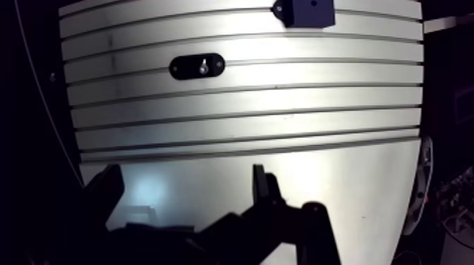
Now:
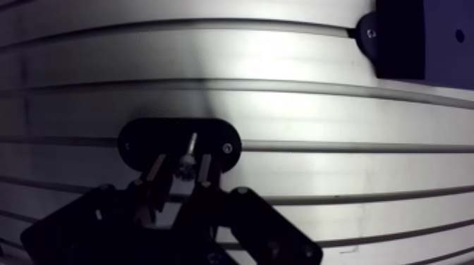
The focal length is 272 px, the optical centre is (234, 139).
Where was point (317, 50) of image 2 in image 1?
[255, 19]
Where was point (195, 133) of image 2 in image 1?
[204, 59]
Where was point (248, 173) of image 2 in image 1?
[229, 75]
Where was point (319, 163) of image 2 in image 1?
[262, 69]
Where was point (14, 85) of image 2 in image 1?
[103, 49]
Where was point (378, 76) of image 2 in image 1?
[286, 27]
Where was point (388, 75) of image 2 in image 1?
[288, 25]
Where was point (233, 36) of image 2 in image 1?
[217, 17]
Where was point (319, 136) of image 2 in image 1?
[260, 56]
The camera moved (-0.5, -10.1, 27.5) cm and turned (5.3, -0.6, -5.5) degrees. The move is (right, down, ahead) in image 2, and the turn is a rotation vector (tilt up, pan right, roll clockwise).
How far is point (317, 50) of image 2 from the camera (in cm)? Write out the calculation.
In image 1: (255, 19)
Lens distortion: too large to triangulate
Depth by eye ≈ 20.5 cm
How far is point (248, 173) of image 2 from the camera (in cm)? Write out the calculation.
In image 1: (229, 75)
Lens distortion: small
Corrected for the turn = (229, 75) rotated by (-5.3, 0.6, 5.5) degrees = (237, 101)
Shift in y = 101 - 173 = -72 px
Pixels from centre = 101 - 139 = -38 px
Depth = (focal length × move down - pixels from centre × move ahead) / shift = (272 × (-10.1) - (-38) × 27.5) / (-72) = (-2747.2 - (-1045)) / (-72) = -1702.2 / (-72) = 23.6 cm
